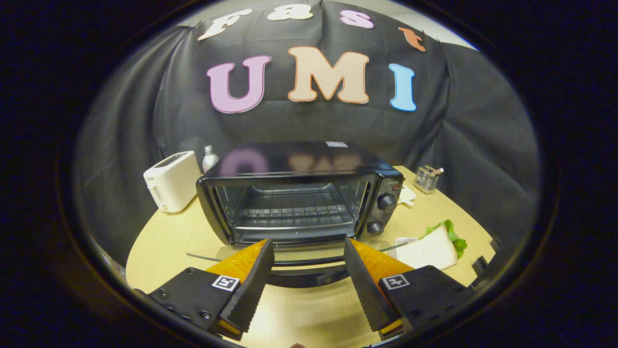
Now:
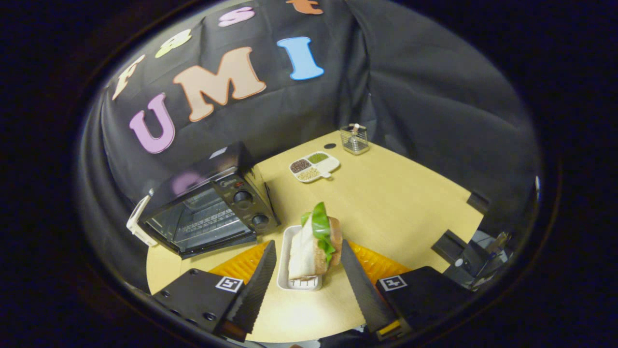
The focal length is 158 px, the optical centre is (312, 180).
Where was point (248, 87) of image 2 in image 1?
[354, 94]
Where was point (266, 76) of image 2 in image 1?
[371, 91]
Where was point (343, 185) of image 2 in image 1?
[419, 215]
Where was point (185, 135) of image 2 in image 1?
[269, 109]
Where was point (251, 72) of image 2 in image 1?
[362, 82]
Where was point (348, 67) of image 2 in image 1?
[432, 113]
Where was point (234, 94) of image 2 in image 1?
[340, 95]
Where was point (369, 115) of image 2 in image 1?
[427, 159]
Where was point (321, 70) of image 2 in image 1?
[414, 107]
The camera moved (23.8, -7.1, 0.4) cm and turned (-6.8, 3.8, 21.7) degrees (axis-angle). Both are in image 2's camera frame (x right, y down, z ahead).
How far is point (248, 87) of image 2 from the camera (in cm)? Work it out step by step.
Match in image 1: (354, 94)
Lens distortion: too large to triangulate
Estimated depth ≈ 51.7 cm
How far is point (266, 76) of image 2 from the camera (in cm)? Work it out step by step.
Match in image 1: (371, 91)
Lens distortion: too large to triangulate
Estimated depth ≈ 51.5 cm
